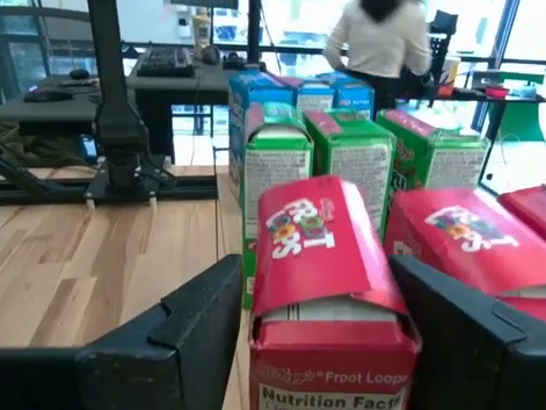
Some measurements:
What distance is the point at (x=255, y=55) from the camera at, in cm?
I'd say 144.3 centimetres.
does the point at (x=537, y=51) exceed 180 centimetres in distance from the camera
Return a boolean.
True
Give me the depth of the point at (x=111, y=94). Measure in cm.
62.4 centimetres.
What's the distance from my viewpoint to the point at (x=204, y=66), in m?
The point at (x=204, y=66) sits about 1.316 metres away.
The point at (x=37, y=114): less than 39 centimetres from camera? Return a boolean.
False
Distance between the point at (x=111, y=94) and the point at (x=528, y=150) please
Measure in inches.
Somewhere around 174.0 inches.
